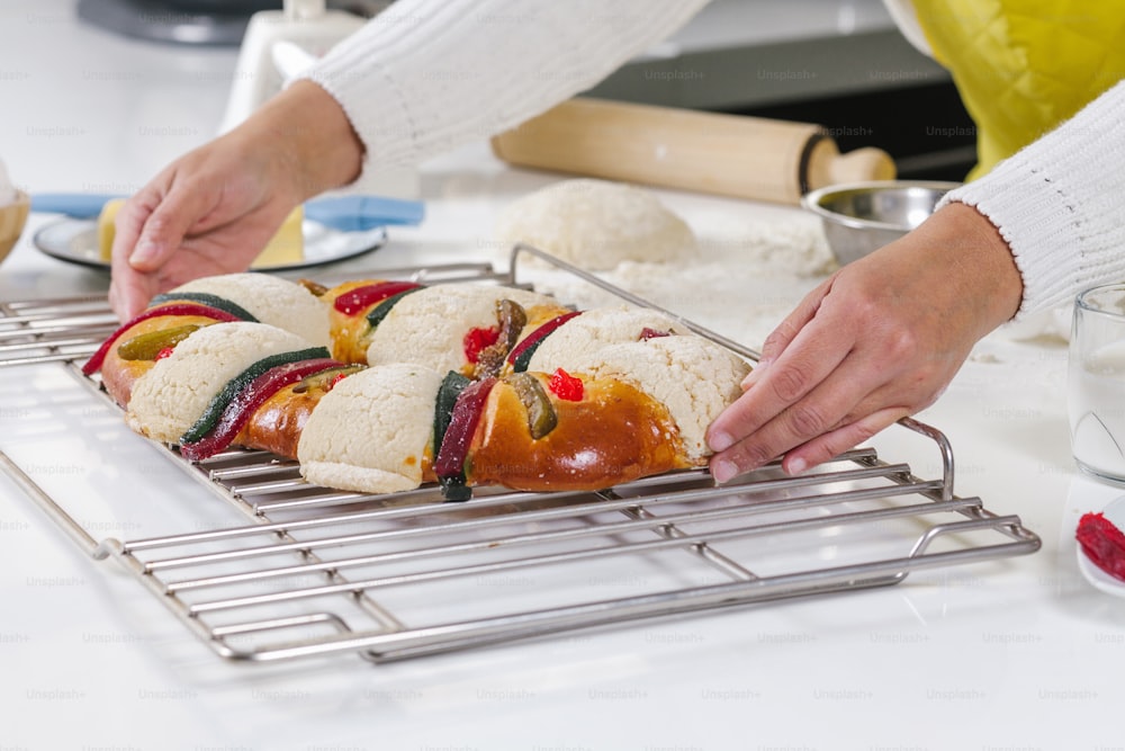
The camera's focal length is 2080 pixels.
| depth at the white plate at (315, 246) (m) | 1.5 |
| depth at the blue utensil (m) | 1.5 |
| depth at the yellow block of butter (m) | 1.4 |
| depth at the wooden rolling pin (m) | 1.6 |
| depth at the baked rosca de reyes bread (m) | 1.1 |
